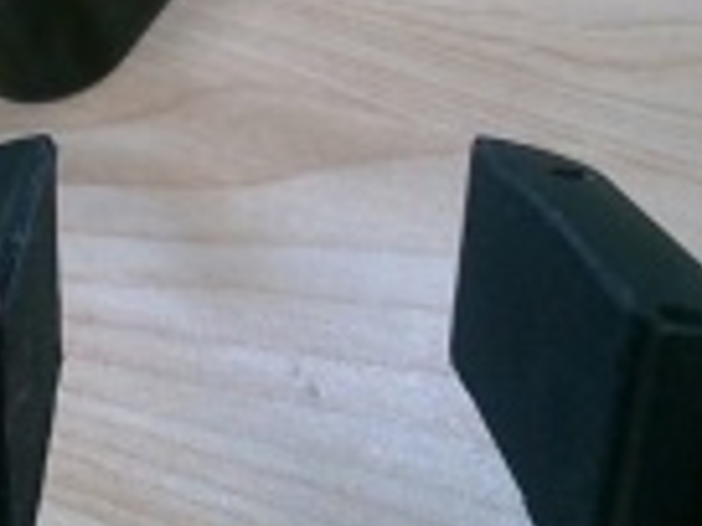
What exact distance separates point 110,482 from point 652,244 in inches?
4.35

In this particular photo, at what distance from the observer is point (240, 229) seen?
0.639 feet

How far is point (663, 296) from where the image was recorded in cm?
8.0

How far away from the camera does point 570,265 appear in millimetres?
86

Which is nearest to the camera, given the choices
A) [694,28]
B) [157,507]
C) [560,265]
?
[560,265]

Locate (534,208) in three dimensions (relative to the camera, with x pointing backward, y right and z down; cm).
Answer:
(-9.2, 1.4, -0.4)

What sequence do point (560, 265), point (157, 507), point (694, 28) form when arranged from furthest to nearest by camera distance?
1. point (694, 28)
2. point (157, 507)
3. point (560, 265)

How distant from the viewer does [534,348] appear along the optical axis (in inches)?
3.64

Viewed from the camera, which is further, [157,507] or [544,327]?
[157,507]

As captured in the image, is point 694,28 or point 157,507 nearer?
point 157,507

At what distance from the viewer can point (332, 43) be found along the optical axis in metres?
0.216

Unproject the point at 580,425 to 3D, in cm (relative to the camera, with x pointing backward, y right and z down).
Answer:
(-8.5, 1.6, 1.1)

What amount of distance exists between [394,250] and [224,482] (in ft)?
0.156

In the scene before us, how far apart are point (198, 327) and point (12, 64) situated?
0.219 feet

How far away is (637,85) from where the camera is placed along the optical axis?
0.658 ft

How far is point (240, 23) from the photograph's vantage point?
0.729 feet

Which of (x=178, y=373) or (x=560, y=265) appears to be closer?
(x=560, y=265)

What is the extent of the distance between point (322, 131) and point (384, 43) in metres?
0.023

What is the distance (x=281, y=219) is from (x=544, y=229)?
10.8 centimetres

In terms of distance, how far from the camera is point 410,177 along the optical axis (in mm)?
197

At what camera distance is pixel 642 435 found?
0.079 meters

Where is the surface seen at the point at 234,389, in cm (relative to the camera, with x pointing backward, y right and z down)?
(-17.9, -1.9, 2.0)
